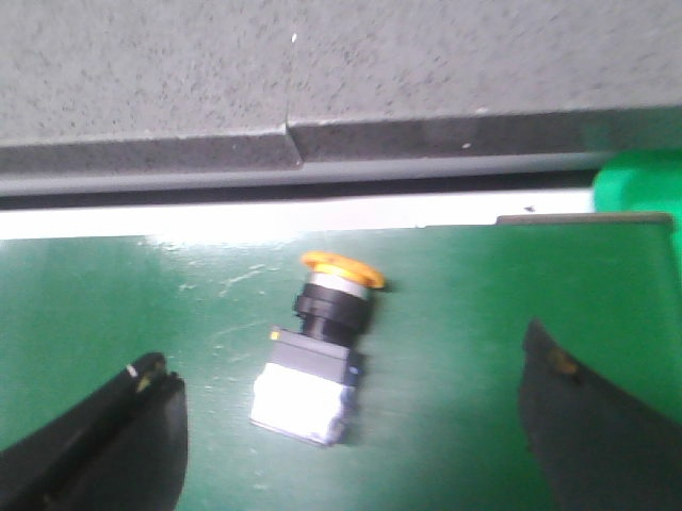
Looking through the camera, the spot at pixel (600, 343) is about 223 millimetres away.
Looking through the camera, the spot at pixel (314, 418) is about 216 millimetres away.
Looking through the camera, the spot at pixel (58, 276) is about 276 millimetres away.
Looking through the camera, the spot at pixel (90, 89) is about 295 millimetres away.
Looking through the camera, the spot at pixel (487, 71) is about 259 millimetres away.
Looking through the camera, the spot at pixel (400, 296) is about 243 millimetres away.
